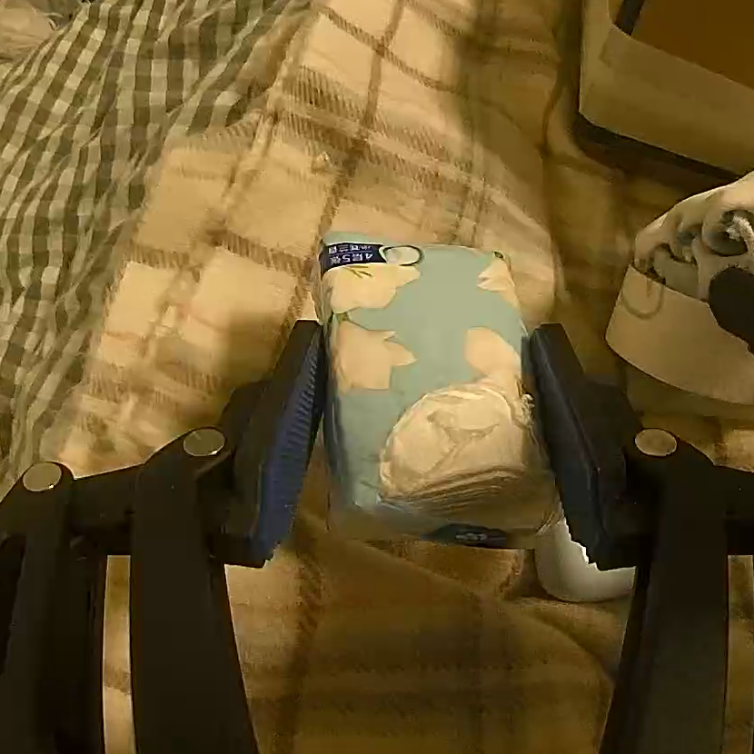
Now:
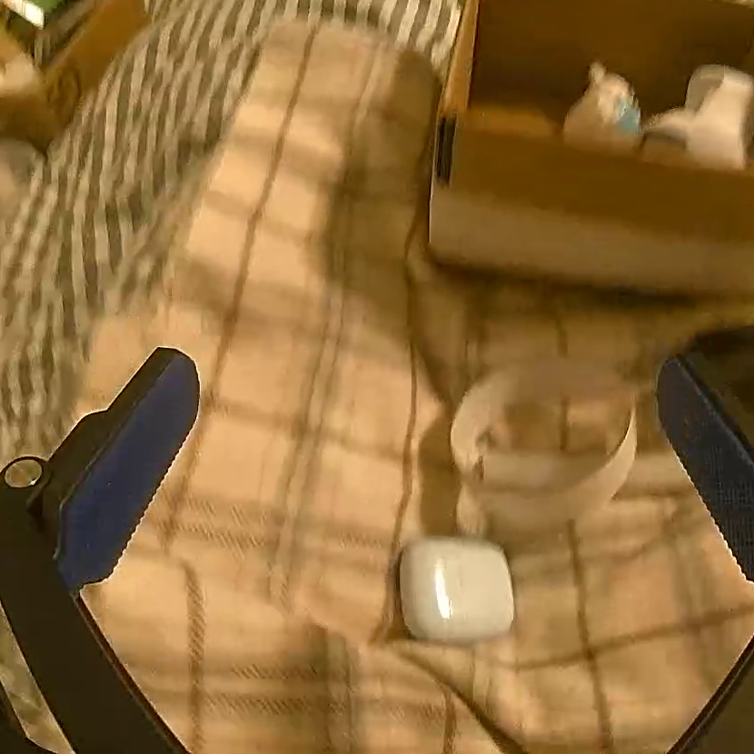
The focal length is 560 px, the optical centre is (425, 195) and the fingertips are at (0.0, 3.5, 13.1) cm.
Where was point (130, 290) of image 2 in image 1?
[200, 126]
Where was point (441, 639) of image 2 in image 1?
[583, 600]
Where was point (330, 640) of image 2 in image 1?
[484, 615]
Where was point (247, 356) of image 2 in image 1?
[368, 206]
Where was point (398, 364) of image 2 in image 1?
[540, 245]
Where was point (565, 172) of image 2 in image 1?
out of view
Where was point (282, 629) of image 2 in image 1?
[424, 606]
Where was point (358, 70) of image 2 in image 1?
out of view
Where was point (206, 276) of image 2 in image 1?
[325, 100]
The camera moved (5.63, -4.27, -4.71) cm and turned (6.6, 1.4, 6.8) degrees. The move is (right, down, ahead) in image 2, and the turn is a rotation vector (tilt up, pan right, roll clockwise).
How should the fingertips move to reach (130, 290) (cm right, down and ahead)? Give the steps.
In image 1: (200, 126)
Lens distortion: too large to triangulate
Depth ≈ 25.1 cm
Right of the camera ≈ -14.9 cm
Down from the camera ≈ 4.8 cm
From the fingertips = (right, down, depth) − fingertips = (-14.9, 4.8, 25.1) − (0.0, 3.5, 13.1) = (-14.9, 1.3, 12.0) cm
Is that point where the fingertips would close? no
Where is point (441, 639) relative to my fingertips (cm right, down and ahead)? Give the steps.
In image 1: (583, 600)
Lens distortion: too large to triangulate
Depth ≈ 16.8 cm
Right of the camera ≈ 0.6 cm
Down from the camera ≈ 17.4 cm
From the fingertips = (right, down, depth) − fingertips = (0.6, 17.4, 16.8) − (0.0, 3.5, 13.1) = (0.6, 13.9, 3.7) cm
Is that point where the fingertips would close? no
